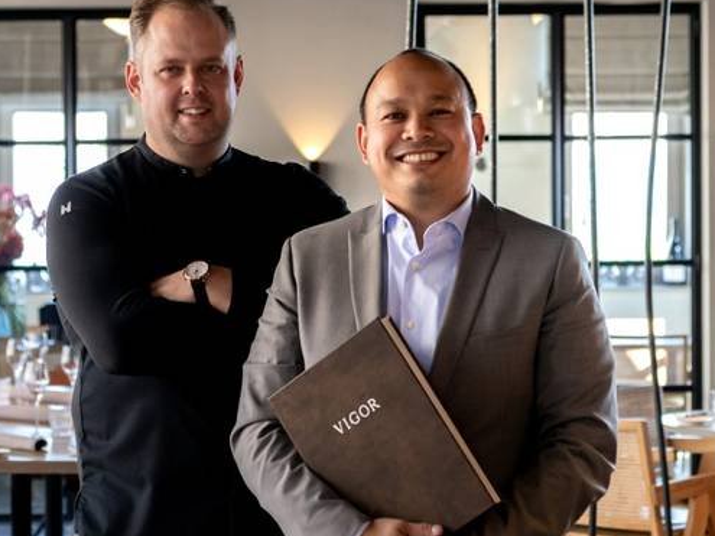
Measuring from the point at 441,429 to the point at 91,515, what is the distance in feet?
2.72

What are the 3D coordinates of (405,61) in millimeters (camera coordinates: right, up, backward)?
(70, 304, -2069)

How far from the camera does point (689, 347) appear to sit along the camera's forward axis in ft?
31.7

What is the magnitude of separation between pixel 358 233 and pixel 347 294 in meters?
0.10

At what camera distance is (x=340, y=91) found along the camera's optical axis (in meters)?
9.67

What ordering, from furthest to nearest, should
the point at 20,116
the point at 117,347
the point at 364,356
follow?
the point at 20,116, the point at 117,347, the point at 364,356

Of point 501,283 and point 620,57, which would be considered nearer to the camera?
point 501,283

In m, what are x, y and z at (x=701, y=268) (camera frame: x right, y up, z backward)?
(2.36, 0.00, -9.62)

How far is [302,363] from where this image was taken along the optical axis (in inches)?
82.4

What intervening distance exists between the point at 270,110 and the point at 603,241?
2457 millimetres

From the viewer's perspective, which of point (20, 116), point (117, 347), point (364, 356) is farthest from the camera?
point (20, 116)

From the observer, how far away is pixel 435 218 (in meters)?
2.10

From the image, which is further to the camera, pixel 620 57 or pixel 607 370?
pixel 620 57

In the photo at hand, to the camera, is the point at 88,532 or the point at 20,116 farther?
the point at 20,116

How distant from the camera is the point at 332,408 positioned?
1912mm

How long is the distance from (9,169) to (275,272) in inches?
308

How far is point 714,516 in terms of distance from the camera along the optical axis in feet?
18.7

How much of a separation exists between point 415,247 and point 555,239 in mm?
208

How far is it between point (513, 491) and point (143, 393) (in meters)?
0.73

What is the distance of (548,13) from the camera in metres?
9.76

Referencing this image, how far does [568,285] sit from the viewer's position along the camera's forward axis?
6.65 feet

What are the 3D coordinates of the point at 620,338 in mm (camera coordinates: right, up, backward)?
(1815, -489, -9696)

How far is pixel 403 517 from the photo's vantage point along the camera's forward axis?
1.92 m
